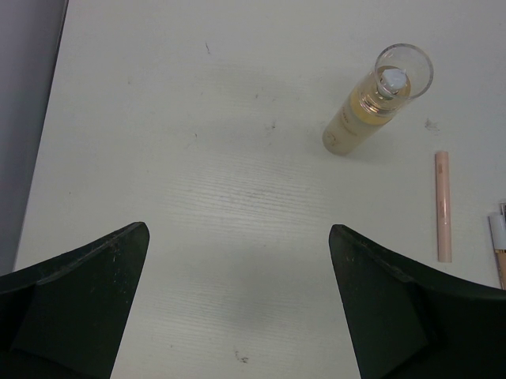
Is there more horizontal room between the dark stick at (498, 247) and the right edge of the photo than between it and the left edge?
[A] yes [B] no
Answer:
B
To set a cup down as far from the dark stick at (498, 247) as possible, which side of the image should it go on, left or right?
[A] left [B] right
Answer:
A
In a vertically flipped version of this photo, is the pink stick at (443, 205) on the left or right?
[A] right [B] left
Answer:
A
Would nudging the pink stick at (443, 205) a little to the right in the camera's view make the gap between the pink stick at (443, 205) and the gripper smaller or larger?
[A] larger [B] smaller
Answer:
A
